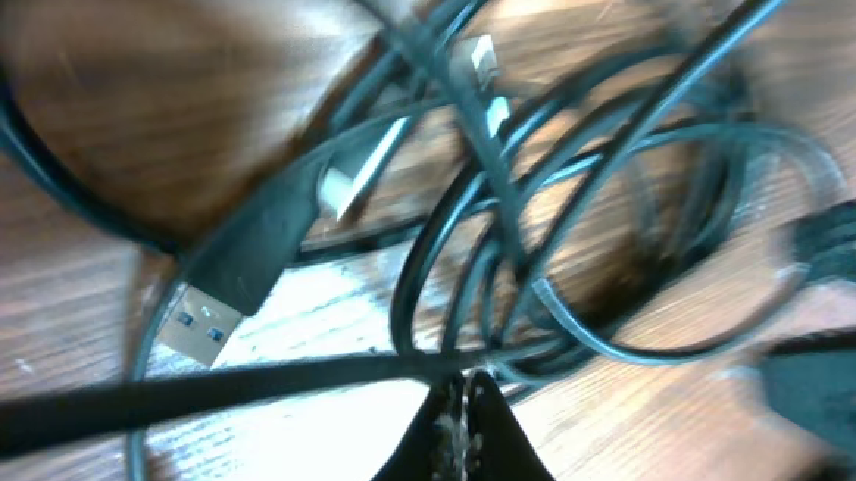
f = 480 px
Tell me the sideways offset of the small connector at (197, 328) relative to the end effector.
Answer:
5.9 cm to the left
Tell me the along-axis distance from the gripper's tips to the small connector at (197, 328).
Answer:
1.2 cm
